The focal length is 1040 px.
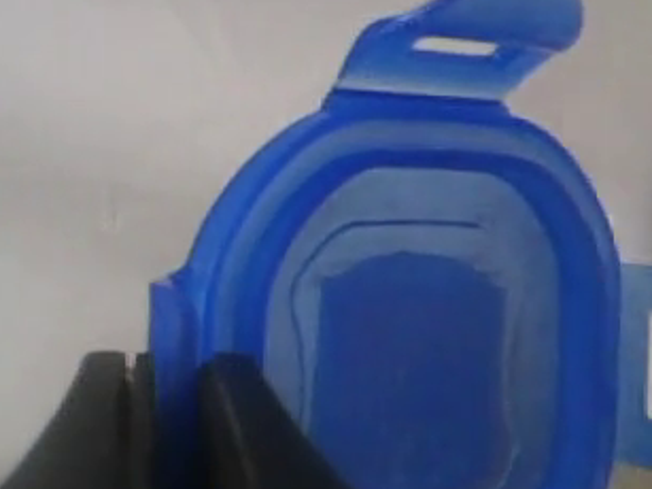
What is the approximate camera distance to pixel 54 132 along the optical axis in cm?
44.2

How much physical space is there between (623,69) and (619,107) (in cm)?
1.8

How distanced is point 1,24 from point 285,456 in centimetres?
37.3

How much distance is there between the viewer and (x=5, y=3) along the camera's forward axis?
424 mm

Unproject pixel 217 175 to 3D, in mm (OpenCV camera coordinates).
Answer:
(-48, -31, 466)

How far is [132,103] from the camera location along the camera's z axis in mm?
448

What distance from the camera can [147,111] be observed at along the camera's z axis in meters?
0.450

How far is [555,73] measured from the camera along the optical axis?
49.0cm

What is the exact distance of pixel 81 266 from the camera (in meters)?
0.461

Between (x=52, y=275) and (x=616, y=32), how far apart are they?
10.88 inches

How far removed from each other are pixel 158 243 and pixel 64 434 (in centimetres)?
37.4

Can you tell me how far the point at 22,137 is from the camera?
0.439m

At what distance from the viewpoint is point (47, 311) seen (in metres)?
0.462

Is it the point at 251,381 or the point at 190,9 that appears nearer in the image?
the point at 251,381

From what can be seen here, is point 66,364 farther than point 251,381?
Yes

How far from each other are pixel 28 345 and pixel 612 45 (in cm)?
29.7

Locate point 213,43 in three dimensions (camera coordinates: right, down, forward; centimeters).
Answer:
(-4.9, -8.7, 44.9)

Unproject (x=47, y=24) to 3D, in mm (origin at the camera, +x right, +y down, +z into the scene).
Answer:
(-118, -93, 430)

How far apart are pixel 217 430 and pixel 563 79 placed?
0.418m

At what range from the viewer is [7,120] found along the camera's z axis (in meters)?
0.436
